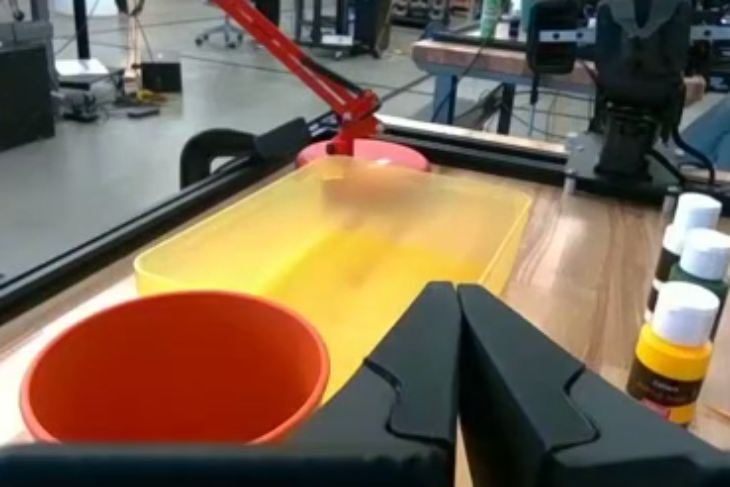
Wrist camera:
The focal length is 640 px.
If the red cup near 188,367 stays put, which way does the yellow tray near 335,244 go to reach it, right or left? Left
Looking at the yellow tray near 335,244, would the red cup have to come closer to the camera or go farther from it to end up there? Farther
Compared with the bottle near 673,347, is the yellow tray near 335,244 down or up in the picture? Up
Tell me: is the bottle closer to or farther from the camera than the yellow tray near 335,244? Closer
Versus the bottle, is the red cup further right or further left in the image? Left
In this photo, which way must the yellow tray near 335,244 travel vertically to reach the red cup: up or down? Down
